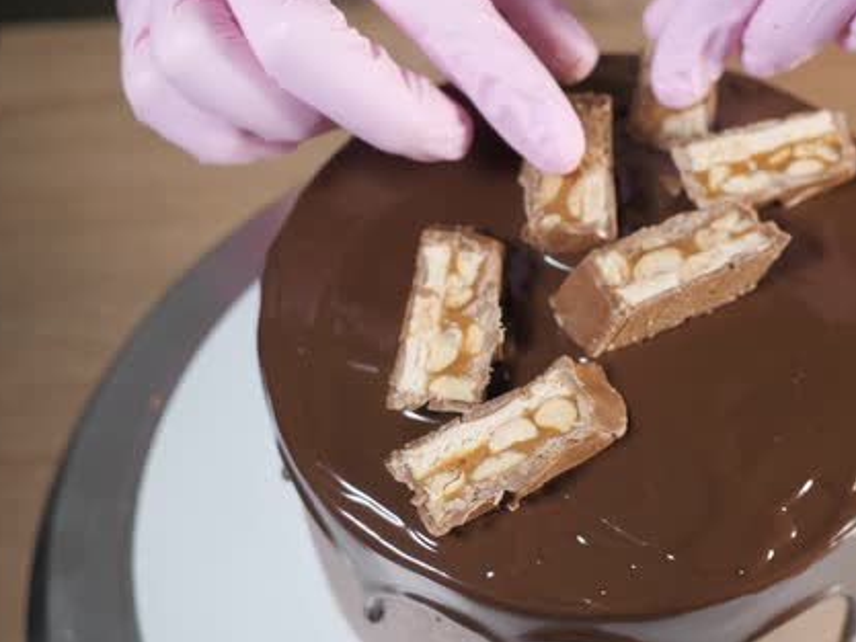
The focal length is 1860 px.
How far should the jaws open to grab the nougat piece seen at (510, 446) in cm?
Approximately 2 centimetres.
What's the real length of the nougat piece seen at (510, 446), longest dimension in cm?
5 centimetres.
